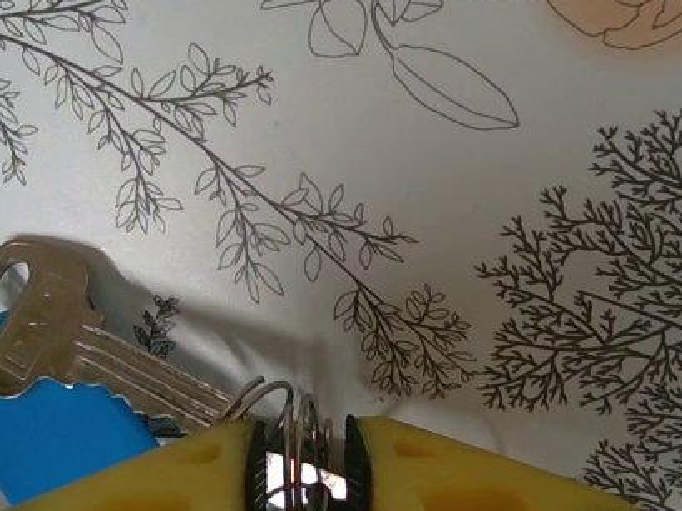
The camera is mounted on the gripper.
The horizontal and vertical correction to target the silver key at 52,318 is 4.0 centimetres left and 1.1 centimetres up.
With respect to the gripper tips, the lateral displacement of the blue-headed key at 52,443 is 3.9 centimetres left.
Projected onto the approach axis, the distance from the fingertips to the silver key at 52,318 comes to 1.7 centimetres.
